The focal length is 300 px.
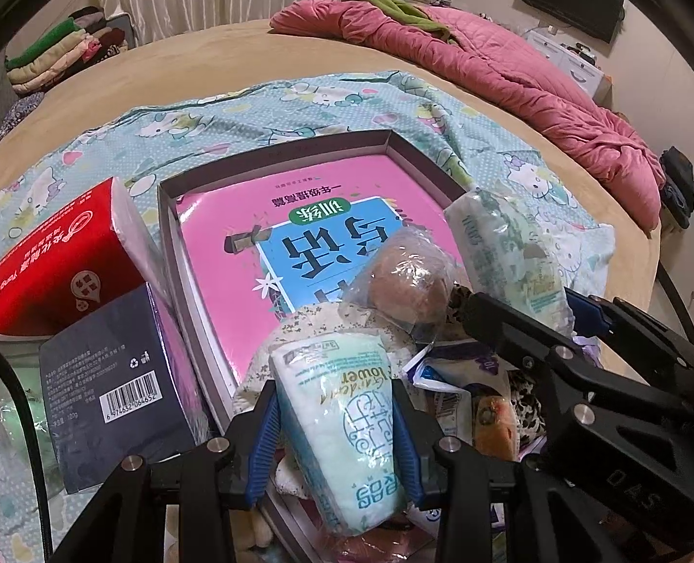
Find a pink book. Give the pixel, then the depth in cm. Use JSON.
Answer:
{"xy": [339, 186], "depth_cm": 24.9}

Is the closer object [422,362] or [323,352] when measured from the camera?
[323,352]

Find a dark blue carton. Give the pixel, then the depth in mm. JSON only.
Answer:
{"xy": [111, 375], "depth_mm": 85}

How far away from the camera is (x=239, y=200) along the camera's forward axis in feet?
0.724

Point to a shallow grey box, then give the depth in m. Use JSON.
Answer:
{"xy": [314, 147], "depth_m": 0.253}

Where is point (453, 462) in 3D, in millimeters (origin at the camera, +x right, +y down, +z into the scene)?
(29, 47, 65)

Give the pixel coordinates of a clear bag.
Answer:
[411, 283]

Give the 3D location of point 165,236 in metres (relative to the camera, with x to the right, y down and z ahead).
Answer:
(-0.116, -0.032, 0.166)

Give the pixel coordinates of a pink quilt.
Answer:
(508, 70)

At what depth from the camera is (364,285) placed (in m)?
0.161

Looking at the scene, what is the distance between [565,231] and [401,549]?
35.3 centimetres

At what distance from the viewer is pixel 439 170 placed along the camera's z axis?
24.6 centimetres

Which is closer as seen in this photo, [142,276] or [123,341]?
[123,341]

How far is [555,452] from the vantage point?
56 millimetres

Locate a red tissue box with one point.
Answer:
(48,264)

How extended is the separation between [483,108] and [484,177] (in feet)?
1.094

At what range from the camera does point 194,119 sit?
12.40 inches

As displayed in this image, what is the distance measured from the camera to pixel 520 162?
0.344 metres

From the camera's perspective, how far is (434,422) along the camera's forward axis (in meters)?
0.085

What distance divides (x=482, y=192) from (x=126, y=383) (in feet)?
0.526

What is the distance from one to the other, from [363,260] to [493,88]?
609 millimetres

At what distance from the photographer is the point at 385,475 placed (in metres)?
0.080

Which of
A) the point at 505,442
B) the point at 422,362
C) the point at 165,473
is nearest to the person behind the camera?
the point at 165,473
